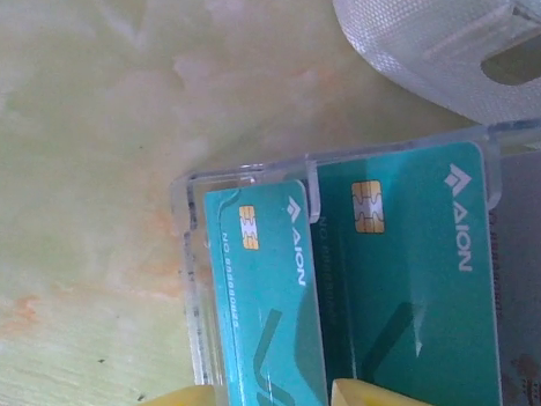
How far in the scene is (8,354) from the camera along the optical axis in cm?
13.1

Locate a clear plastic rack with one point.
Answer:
(191,295)

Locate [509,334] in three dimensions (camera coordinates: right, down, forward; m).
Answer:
(0.052, 0.029, 0.096)

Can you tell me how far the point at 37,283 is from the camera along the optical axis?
132 mm

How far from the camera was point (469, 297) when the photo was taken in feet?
0.26

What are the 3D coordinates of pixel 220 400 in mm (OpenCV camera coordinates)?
(-16, 63, 141)

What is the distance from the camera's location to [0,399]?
0.13 meters

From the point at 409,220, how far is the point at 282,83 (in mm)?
73

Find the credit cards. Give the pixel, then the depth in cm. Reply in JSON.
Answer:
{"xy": [413, 283], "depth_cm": 8.8}

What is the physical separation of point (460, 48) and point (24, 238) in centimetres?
12.7

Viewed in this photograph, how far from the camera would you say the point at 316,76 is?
0.475 feet

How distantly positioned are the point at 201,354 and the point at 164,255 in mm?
34

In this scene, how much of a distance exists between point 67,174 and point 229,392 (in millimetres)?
82

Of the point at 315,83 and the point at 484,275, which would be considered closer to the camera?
the point at 484,275

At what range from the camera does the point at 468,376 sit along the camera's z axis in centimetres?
8.0

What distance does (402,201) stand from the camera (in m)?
0.09

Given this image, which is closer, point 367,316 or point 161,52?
point 367,316

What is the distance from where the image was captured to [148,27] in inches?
5.37

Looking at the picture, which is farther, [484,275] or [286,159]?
[286,159]
